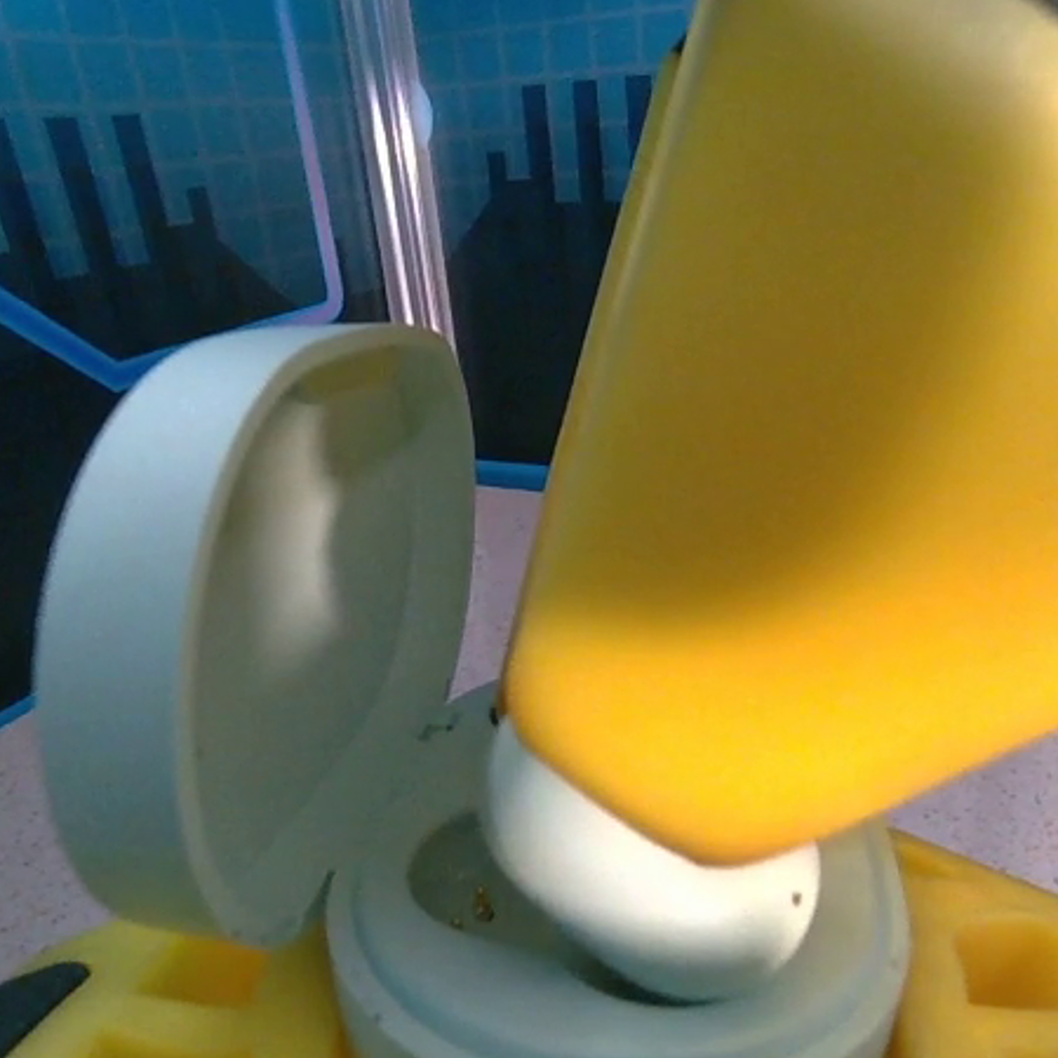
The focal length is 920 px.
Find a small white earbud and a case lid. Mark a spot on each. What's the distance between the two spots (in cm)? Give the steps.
Small white earbud: at (692, 932), depth ≈ 5.1 cm
Case lid: at (259, 593), depth ≈ 6.1 cm
Difference in the image plane ≈ 3.3 cm
Depth difference = 6.1 − 5.1 = 1.0 cm
Distance = √(difference in the image plane² + depth difference²) = √(3.3² + 1.0²) = 3.4 cm
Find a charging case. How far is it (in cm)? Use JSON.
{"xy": [264, 762], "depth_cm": 6.1}
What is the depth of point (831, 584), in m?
0.036
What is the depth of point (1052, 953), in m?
0.065
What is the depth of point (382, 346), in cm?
7.1
